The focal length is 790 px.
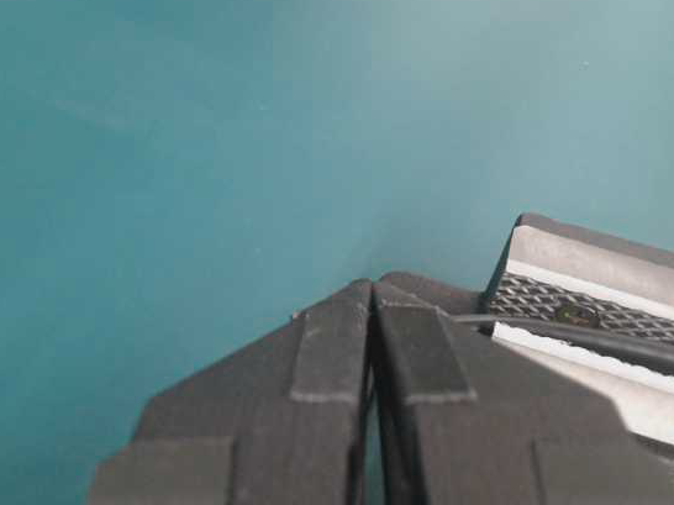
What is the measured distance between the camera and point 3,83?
31.0 centimetres

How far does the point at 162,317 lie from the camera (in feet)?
0.459

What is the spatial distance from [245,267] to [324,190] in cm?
4.5

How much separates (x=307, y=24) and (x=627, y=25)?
15.4 cm

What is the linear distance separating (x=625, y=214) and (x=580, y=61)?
0.090 meters

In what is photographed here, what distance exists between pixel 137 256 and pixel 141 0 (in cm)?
14.1

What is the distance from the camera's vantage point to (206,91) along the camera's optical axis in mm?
318

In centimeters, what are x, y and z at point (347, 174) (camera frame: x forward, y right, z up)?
(29.8, 0.4, 3.0)

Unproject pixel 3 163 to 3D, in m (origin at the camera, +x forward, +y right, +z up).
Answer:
(0.286, -0.122, 0.032)

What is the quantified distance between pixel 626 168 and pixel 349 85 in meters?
0.118

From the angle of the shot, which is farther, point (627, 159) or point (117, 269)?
point (627, 159)

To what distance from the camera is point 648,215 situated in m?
0.302

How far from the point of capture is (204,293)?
10.24 inches

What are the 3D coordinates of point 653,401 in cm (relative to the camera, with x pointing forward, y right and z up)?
(10.4, 4.2, -2.0)

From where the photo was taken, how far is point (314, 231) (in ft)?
0.919

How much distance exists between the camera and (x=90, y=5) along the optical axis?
343 mm

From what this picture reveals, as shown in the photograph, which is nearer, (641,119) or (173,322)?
(173,322)

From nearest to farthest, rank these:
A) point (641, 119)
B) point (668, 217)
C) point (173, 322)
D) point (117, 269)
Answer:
point (173, 322) < point (117, 269) < point (668, 217) < point (641, 119)

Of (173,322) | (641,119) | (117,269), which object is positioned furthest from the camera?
(641,119)

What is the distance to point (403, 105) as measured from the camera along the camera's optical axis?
1.066 ft

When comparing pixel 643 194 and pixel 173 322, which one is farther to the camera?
pixel 643 194

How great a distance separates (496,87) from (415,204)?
0.081 m

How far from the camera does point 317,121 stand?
31.4 cm
